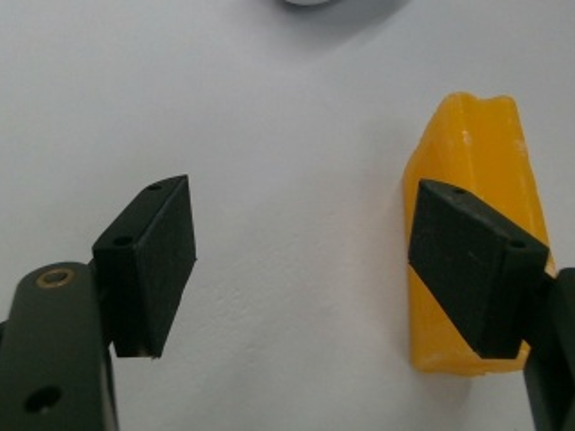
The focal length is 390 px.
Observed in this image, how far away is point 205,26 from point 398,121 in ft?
0.49

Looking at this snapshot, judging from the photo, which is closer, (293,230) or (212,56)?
(293,230)

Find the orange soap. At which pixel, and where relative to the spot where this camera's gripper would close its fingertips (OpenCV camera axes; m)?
(473, 180), offset (0.068, -0.009, 0.040)

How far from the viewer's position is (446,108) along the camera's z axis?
167 mm

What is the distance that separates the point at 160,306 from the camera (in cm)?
8.3

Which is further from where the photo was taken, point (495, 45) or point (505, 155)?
point (495, 45)

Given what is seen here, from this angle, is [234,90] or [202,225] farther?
[234,90]

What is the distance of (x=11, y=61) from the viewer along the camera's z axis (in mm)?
245

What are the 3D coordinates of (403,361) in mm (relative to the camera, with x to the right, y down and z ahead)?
(53, 67, 179)

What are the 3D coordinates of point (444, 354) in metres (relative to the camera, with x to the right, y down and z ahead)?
(0.061, 0.054, 0.151)

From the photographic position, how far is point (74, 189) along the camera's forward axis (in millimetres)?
207

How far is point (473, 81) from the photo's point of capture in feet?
0.86

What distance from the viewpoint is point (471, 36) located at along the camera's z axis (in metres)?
0.28

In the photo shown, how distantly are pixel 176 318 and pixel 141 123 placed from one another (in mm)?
120

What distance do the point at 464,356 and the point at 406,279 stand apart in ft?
0.20

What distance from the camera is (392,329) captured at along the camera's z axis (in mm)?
185

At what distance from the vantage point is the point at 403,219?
0.21m

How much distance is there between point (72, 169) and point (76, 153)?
0.01m
